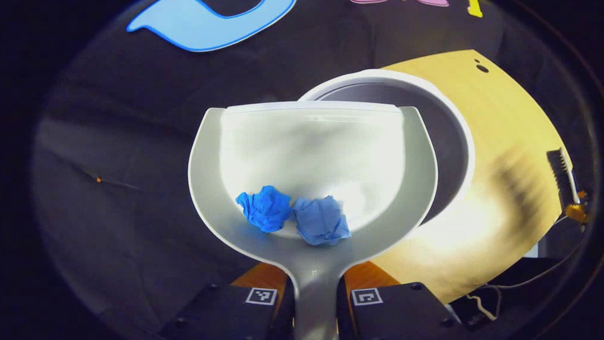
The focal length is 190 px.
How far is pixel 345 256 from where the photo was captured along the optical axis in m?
0.102

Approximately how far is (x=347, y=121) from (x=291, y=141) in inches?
1.86

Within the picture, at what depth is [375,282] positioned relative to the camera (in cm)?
7.8

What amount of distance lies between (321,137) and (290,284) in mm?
116

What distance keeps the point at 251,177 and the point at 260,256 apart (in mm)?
70

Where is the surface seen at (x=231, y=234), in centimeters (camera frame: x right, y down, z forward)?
(-4.7, 4.7, 11.0)

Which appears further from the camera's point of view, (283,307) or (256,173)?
(256,173)

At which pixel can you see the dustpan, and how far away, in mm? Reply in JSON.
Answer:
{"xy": [314, 160], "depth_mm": 143}

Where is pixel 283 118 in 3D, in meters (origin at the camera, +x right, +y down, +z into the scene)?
(-0.014, -0.046, 0.144)

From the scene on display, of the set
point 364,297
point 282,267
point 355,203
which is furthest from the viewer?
point 355,203

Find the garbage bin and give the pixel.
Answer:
(456, 142)

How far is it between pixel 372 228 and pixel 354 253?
3.1 cm

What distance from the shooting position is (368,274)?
3.43 inches

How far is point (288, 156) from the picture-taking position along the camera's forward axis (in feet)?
0.475

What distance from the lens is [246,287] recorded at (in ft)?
0.234

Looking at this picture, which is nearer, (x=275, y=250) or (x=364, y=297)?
(x=364, y=297)

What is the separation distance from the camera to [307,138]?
0.473ft

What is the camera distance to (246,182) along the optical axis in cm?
14.5

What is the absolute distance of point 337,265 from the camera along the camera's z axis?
95 mm
